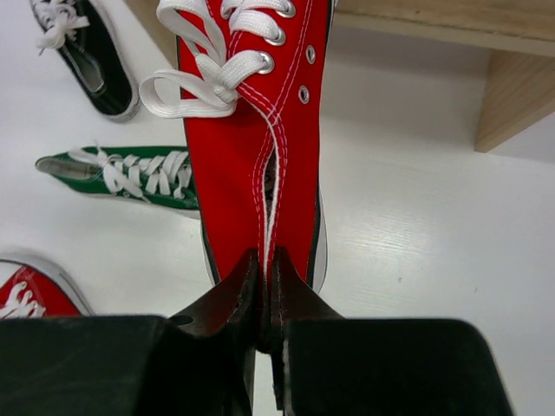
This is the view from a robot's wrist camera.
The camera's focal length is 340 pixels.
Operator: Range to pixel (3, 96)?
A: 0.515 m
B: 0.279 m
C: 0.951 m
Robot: A
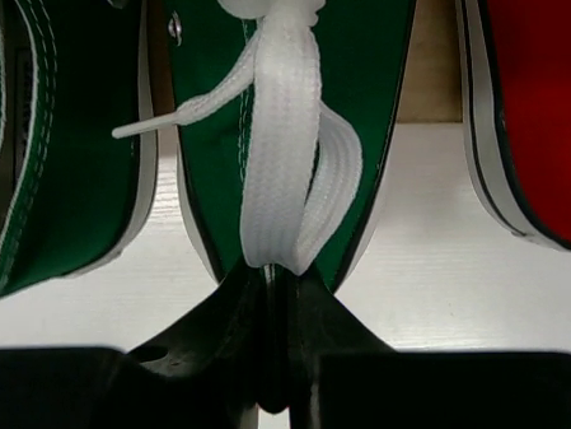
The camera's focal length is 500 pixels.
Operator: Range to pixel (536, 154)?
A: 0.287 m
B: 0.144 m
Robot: B
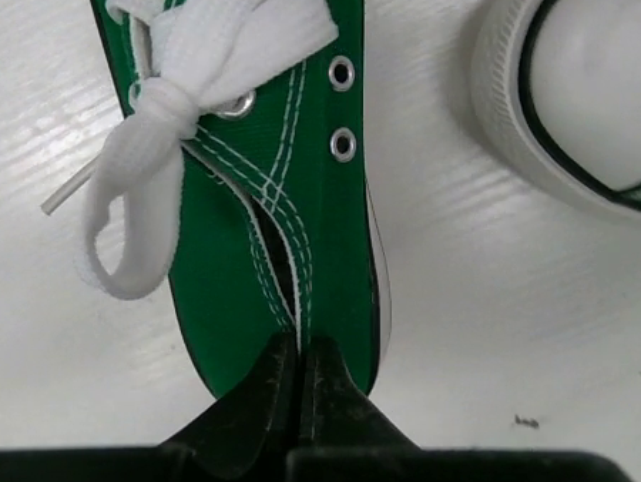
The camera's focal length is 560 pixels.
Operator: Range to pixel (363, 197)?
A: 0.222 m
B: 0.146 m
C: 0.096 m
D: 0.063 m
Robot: B
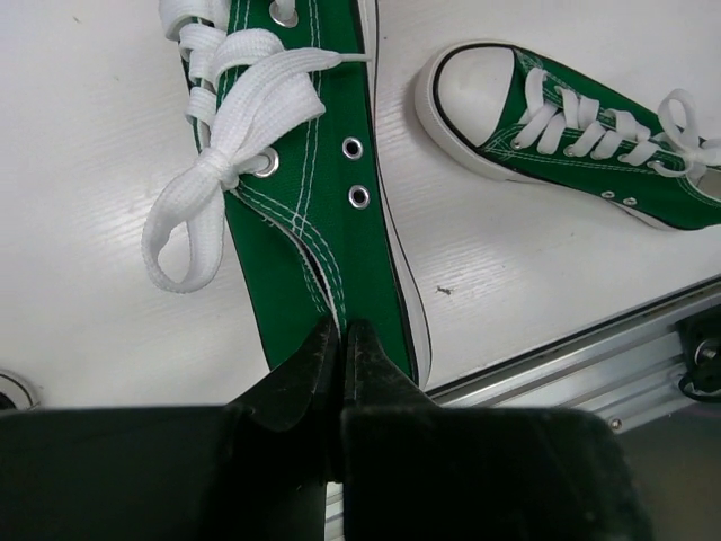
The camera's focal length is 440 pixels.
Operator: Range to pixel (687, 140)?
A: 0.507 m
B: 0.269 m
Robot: B
